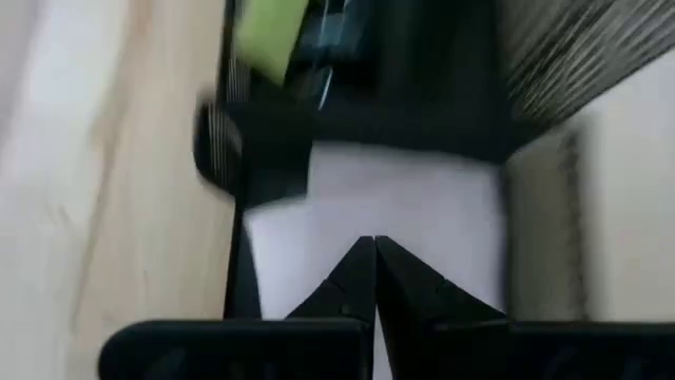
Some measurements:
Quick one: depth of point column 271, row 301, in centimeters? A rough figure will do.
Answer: 12 centimeters
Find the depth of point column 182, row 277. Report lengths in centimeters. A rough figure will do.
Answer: 13 centimeters
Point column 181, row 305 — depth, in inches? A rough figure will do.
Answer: 5 inches
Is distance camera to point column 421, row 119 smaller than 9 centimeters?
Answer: Nope
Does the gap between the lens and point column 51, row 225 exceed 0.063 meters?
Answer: Yep
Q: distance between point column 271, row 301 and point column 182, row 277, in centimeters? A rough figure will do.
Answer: 4 centimeters
